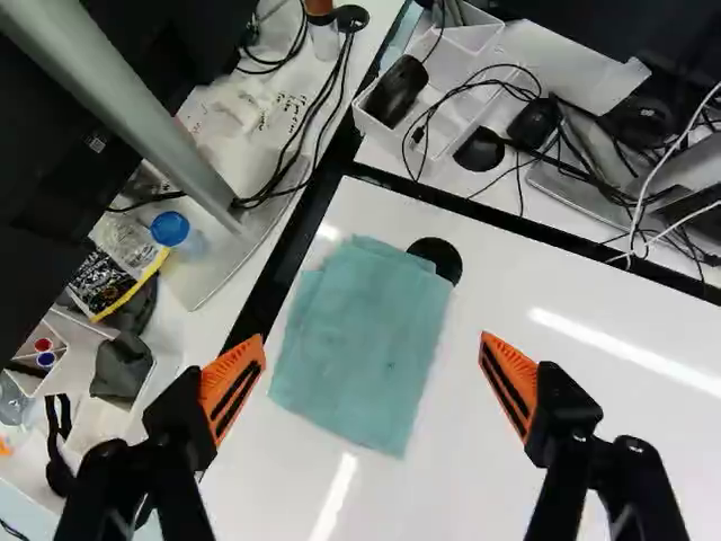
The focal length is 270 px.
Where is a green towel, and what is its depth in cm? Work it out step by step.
Location: (366, 312)
Edges: (332, 431), (388, 244)
Apparent span = √((388 − 332)² + (431 − 244)²) = 195 px
True span ≈ 25.7 cm
Depth = focal length × true span / apparent span = 270 × 25.7 / 195 = 35.6 cm
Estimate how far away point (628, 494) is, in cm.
8.8
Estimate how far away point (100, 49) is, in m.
0.162
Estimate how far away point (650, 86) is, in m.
0.354
